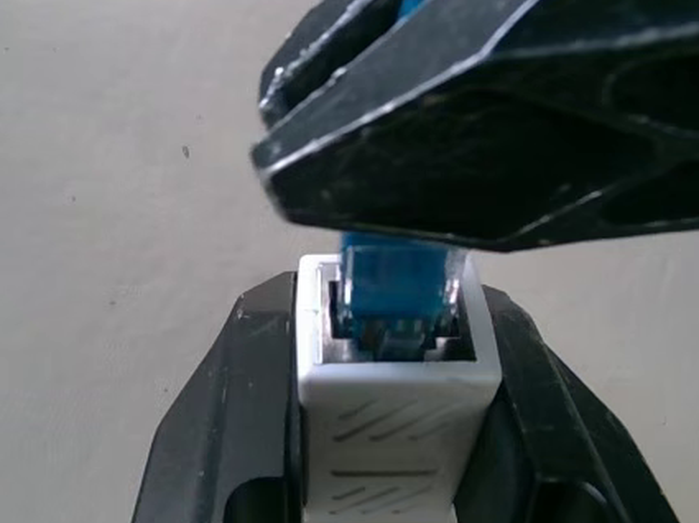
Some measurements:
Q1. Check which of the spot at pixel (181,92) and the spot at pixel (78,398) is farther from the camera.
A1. spot at pixel (181,92)

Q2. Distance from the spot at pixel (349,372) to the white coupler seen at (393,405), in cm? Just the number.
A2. 0.6

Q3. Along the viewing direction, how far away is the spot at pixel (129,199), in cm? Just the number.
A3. 11.5

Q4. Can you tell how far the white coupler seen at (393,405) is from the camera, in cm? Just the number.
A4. 6.9

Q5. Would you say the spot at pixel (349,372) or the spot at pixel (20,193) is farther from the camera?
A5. spot at pixel (20,193)

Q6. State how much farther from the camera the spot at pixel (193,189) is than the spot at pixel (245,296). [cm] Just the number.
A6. 3.6

